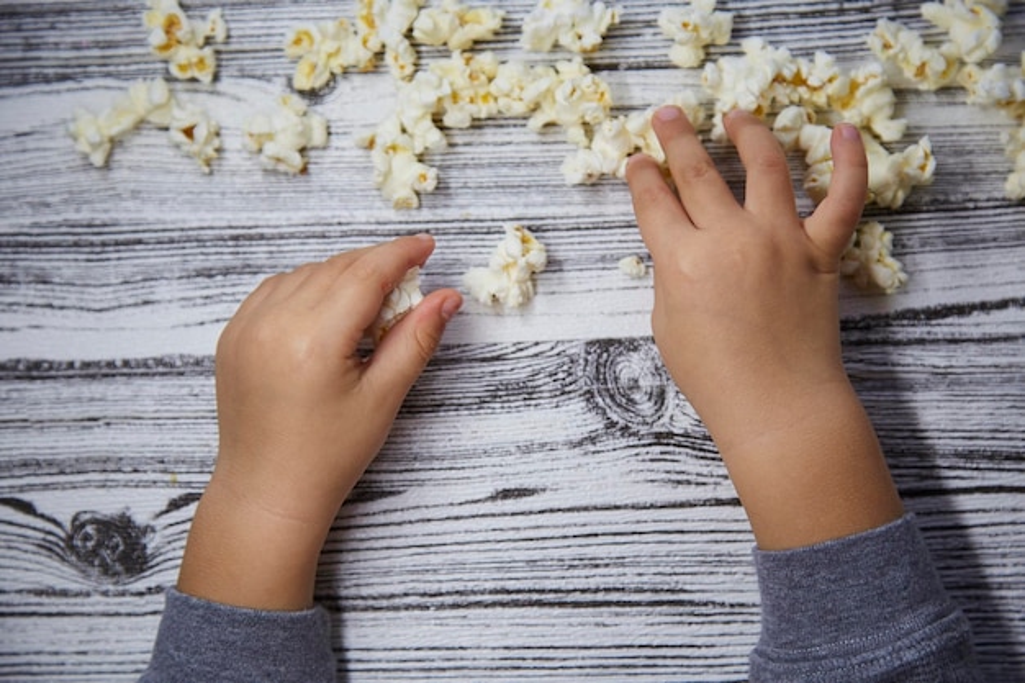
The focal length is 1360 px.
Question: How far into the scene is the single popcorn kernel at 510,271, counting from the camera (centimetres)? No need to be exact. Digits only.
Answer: 47

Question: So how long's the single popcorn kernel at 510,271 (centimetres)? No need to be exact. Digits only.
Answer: 3

